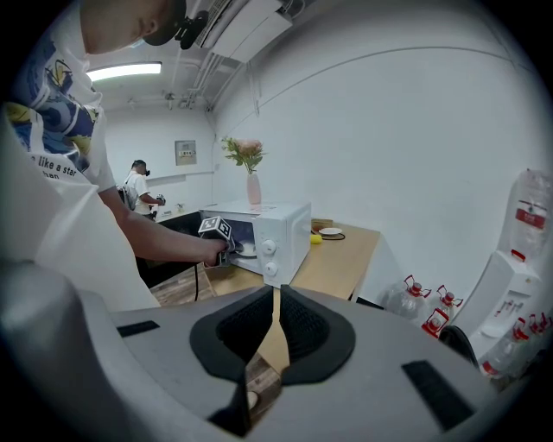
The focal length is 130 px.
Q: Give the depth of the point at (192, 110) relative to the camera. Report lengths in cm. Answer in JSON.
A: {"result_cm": 213.0}
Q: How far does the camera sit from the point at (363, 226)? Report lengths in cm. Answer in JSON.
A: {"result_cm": 86.5}
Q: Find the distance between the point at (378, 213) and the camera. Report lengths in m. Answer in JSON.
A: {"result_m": 0.765}
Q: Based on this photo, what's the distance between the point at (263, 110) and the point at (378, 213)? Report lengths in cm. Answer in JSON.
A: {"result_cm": 171.8}
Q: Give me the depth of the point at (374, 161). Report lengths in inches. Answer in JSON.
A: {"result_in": 28.1}
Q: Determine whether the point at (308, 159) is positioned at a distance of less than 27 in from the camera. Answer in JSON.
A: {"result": false}
